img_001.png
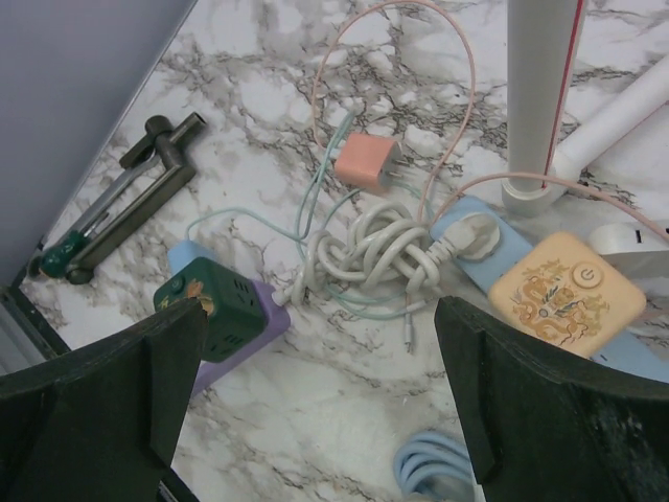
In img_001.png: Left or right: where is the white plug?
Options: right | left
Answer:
right
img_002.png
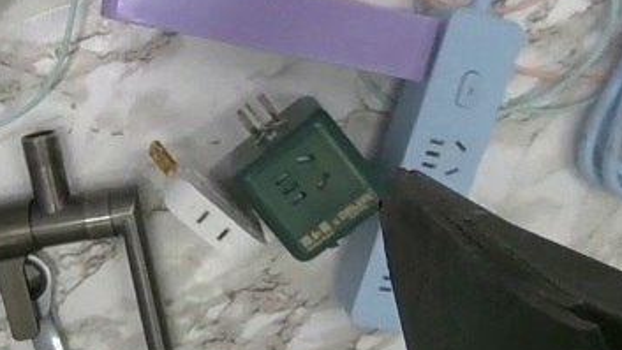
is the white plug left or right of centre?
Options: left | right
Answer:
left
